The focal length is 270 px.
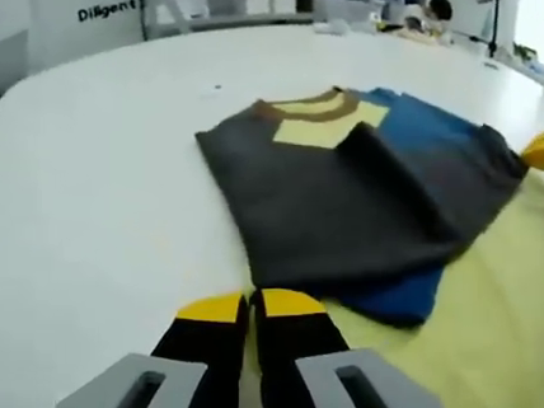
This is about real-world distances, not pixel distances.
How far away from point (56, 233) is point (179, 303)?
10.8cm

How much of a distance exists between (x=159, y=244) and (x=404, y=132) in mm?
249

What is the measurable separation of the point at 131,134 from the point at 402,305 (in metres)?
0.27

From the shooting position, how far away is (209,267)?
0.465 ft

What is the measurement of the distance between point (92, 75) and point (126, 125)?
1.078 ft

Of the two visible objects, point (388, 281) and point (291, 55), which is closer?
point (388, 281)

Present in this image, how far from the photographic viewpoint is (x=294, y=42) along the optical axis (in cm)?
61.1

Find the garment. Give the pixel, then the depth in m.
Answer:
[341,192], 0.180 m

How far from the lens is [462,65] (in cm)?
65.3

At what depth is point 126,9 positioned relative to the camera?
63.50 inches

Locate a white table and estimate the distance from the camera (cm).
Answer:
(61, 217), 15.5 cm

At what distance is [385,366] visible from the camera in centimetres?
5.8

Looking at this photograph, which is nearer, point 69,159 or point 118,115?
point 69,159

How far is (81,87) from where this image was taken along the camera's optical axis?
376 mm

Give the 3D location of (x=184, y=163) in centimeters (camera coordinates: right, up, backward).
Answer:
(-7.1, 3.2, -21.0)

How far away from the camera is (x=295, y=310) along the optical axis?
3.59 inches

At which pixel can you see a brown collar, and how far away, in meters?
[309,103], 0.295 meters

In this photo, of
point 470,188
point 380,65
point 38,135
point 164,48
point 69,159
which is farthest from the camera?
point 164,48

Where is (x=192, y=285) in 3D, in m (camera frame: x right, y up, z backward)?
(-0.040, -0.044, -0.133)

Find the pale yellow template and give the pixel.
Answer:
(519, 294)

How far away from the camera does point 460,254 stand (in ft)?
0.48
